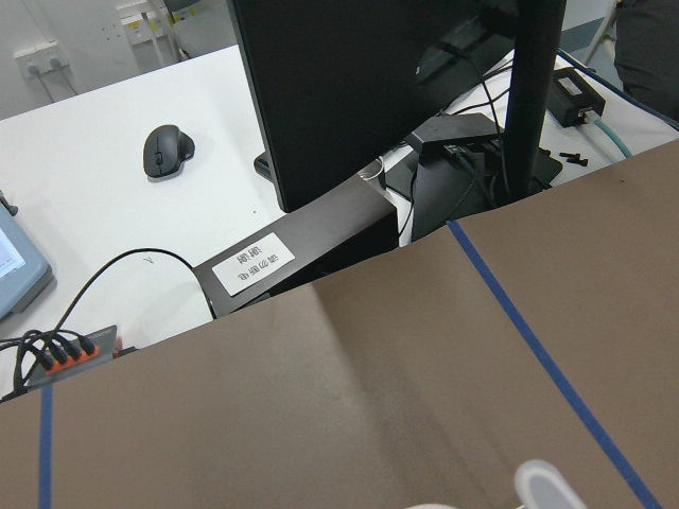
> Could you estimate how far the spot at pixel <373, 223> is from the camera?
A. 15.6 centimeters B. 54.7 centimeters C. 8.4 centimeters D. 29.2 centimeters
B
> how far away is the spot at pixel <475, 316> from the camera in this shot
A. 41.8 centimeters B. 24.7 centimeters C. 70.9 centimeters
A
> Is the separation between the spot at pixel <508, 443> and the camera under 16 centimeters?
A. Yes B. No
B
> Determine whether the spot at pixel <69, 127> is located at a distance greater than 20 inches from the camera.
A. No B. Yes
B
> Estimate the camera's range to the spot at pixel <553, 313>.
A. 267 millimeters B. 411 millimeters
B
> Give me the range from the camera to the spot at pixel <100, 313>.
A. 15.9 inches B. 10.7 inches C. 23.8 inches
C
